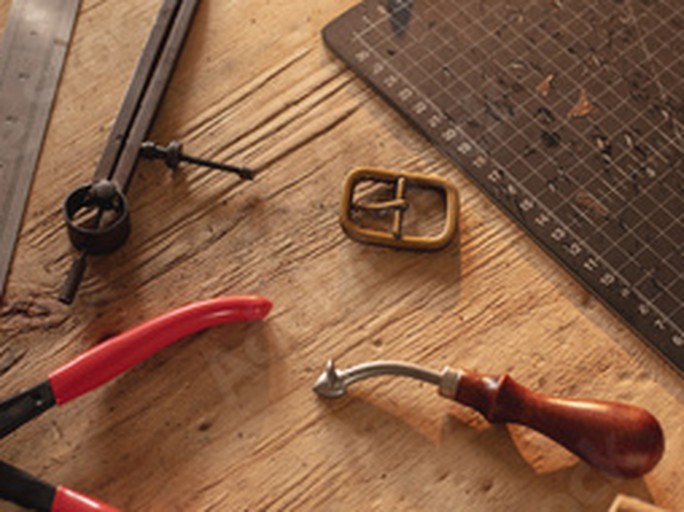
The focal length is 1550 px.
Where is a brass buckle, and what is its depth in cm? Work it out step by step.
Position in the image: (397, 208)
Edges: (343, 203), (459, 216)
Apparent span = √((459 - 343)² + (216 - 203)²) = 117 px
Physical span ≈ 5.4 cm
Distance from the camera = focal length × physical span / apparent span = 1550 × 5.4 / 117 = 71.5 cm
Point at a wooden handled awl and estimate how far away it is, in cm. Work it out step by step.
Position in the image: (531, 410)
Edges: (329, 362), (663, 448)
Apparent span = √((663 - 329)² + (448 - 362)²) = 345 px
Physical span ≈ 14.7 cm
Distance from the camera = focal length × physical span / apparent span = 1550 × 14.7 / 345 = 66.0 cm
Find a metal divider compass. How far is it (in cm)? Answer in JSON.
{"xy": [133, 128], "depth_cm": 74.0}
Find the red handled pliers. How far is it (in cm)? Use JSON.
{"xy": [57, 502], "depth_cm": 63.6}
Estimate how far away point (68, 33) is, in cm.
77.6
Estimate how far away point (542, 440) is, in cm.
68.7
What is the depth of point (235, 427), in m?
0.686
